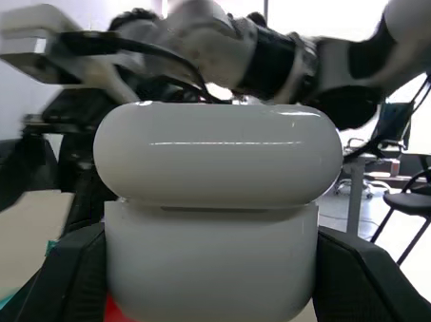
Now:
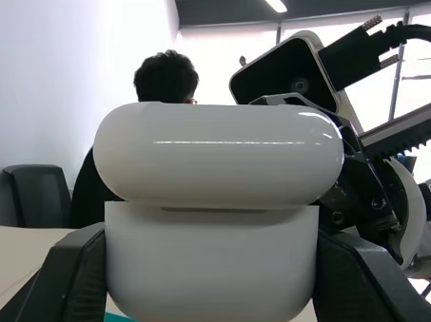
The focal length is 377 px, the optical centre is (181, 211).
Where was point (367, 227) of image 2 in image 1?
hidden
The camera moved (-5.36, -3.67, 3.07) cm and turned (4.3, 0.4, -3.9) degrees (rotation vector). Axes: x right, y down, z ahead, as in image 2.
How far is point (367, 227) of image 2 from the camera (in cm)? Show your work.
Same point in image 1: hidden, so can't triangulate
Estimated depth ≈ 14.8 cm
